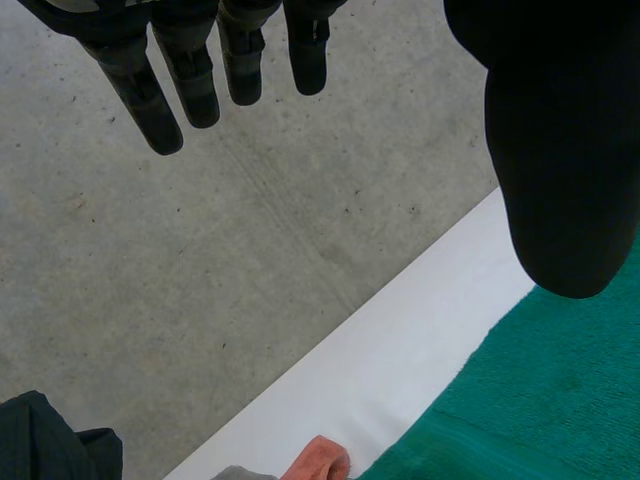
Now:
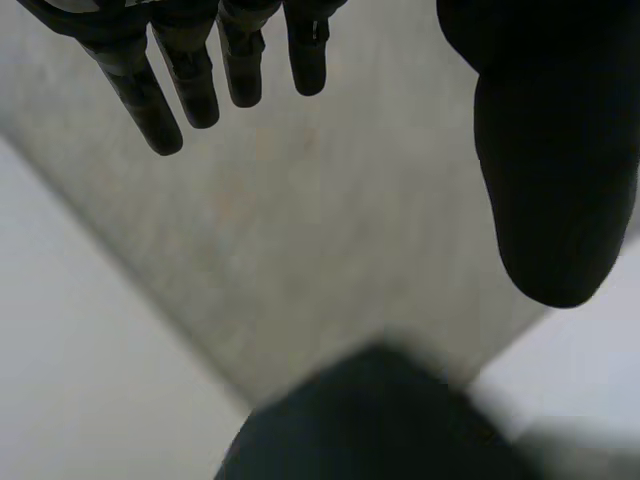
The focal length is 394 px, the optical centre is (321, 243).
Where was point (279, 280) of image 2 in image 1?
[29, 339]
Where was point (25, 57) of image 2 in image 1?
out of view
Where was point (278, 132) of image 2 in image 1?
[46, 198]
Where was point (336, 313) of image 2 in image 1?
[88, 372]
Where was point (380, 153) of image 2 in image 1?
[146, 226]
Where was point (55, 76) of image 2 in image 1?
out of view
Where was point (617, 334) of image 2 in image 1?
[308, 388]
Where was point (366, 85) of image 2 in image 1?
[139, 167]
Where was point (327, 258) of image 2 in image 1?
[84, 318]
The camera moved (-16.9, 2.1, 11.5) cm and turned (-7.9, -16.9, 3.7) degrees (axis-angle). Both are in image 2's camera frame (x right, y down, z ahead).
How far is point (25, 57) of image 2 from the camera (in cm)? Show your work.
Same point in image 1: out of view, so can't triangulate
Depth by eye ~ 52.8 cm
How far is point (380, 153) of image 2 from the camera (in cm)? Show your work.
Same point in image 1: (146, 226)
Lens distortion: small
Without the rotation = (146, 226) rotated by (7.9, 16.9, -3.7) degrees = (269, 181)
Shift in x = 269 - 380 = -111 px
Pixels from centre = 269 - 321 = -52 px
Depth = (focal length * move right - pixels from centre * move ahead) / shift = (394 * (-16.9) - (-52) * 11.5) / (-111) = (-6658.6 - (-598)) / (-111) = -6060.6 / (-111) = 54.6 cm
